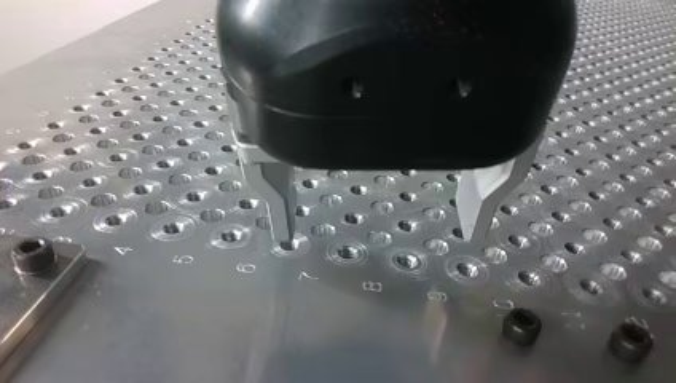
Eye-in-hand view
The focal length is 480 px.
in the picture how much farther away the spot at (x=450, y=193) is than the bolted bar seen at (x=31, y=264)
Answer:
about 6.3cm
From the camera, how far is the spot at (x=656, y=179)?
Answer:
about 22.4cm
Estimate depth: the spot at (x=112, y=260).
Answer:
about 15.0cm
How far away does the spot at (x=638, y=289) sit from the point where this was shot?
Answer:
about 16.0cm
Distance from camera to the spot at (x=196, y=187): does it exceed 8cm?
Answer:
yes
i need the depth for the spot at (x=64, y=184)
Answer:
about 18.3cm
If I'm looking through this camera, how far away is the spot at (x=101, y=236)?
Answer:
about 15.9cm
